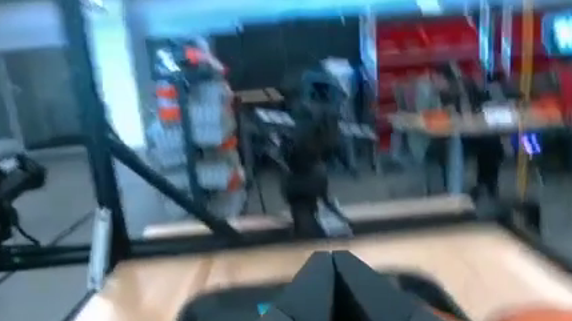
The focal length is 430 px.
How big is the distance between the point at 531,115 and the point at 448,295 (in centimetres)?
248.0

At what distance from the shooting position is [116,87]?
4114 mm

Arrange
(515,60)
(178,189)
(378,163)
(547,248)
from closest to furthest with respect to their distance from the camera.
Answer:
(547,248), (178,189), (515,60), (378,163)

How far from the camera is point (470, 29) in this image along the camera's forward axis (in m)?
4.07

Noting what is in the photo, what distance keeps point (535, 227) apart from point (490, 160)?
2.54 metres

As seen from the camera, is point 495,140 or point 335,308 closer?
point 335,308

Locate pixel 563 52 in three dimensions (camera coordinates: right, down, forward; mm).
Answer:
(2272, -879, 3590)

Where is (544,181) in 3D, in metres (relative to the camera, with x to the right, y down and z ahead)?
(2.044, 0.172, 3.393)

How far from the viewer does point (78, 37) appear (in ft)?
2.37

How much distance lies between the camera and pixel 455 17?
4.06 meters

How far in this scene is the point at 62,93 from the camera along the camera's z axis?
401.3 centimetres

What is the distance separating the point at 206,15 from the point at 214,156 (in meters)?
1.83

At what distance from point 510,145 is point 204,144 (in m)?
2.22

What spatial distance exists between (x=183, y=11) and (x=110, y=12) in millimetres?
662

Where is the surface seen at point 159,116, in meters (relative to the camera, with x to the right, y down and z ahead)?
(-0.794, -0.271, 2.730)

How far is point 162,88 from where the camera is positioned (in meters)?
2.70

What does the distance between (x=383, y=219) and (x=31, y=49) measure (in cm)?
410.9

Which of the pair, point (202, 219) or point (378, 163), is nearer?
point (202, 219)

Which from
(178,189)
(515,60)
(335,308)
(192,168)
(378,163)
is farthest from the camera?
(378,163)

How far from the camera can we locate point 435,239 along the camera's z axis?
0.79 meters

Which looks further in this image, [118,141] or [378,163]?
[378,163]

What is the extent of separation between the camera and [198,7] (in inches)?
162.60

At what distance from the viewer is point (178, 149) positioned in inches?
107.63
